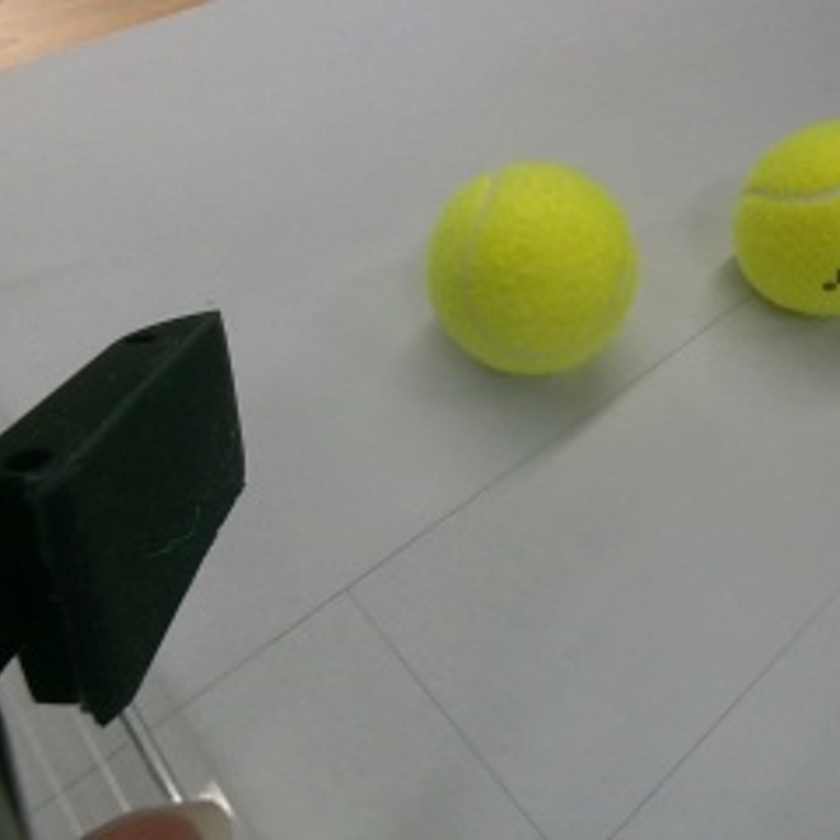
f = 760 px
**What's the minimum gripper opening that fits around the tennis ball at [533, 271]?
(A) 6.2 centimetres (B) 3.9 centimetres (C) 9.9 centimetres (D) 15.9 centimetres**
(A)

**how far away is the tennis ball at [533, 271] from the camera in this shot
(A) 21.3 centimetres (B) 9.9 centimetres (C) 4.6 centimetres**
(A)

